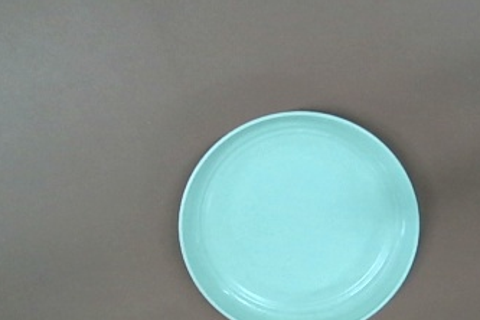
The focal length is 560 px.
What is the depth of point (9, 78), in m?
0.45
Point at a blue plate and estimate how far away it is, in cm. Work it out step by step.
Location: (299, 214)
Opposite edges: (193, 172), (403, 277)
Apparent size = √((403 − 193)² + (277 − 172)²) = 235 px
True size ≈ 19.7 cm
Distance from the camera = focal length × true size ÷ apparent size = 560 × 19.7 ÷ 235 = 46.9 cm
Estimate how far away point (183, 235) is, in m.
0.46
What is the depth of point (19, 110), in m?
0.46
